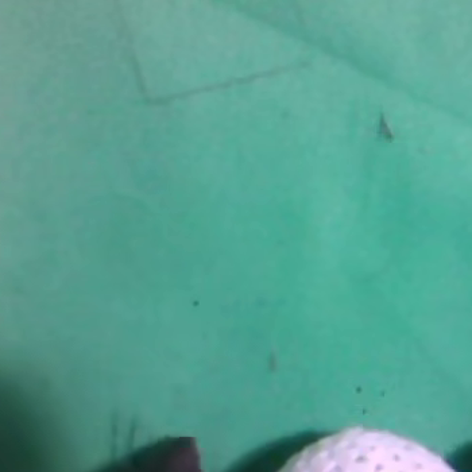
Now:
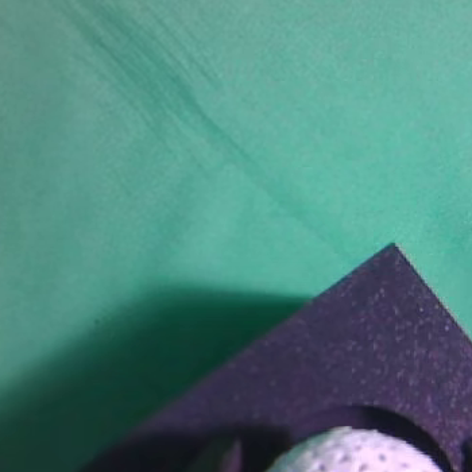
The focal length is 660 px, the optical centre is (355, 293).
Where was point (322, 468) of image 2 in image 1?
moved
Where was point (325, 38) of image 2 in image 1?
out of view
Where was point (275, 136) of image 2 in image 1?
out of view
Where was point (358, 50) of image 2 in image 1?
out of view
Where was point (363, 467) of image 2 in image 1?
moved
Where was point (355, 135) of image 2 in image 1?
out of view
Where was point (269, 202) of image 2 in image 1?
out of view
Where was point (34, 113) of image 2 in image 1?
out of view
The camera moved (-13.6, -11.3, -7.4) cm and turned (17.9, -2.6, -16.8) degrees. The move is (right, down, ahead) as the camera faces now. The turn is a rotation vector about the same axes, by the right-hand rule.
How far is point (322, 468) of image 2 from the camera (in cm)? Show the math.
Same point in image 1: it moved, so can't triangulate
Estimated depth ≈ 10.0 cm
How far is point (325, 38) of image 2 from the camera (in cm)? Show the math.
Same point in image 1: out of view, so can't triangulate
Estimated depth ≈ 25.6 cm
